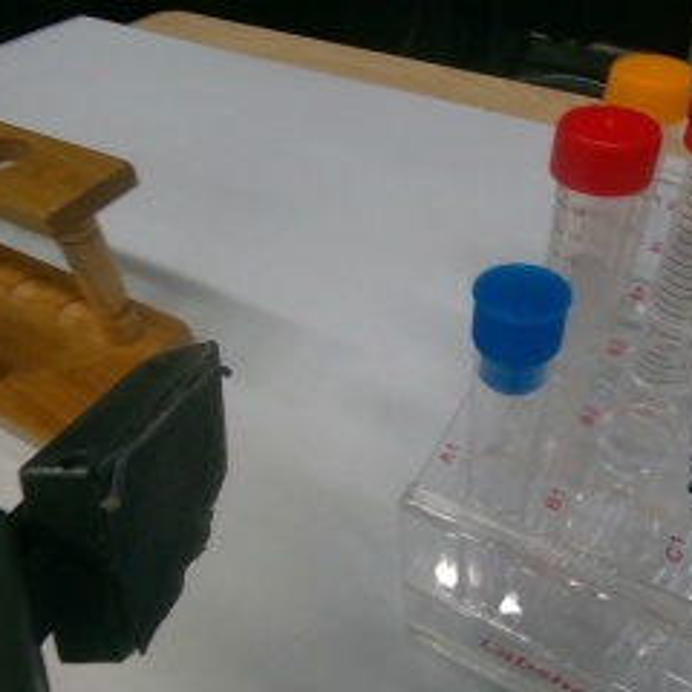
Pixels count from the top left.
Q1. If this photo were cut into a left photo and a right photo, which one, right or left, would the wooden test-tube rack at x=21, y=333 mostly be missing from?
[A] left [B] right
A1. B

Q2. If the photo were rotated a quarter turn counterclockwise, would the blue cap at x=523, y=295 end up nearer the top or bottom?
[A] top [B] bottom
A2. A

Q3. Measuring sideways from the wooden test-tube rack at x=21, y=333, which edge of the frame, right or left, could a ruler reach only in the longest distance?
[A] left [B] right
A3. B

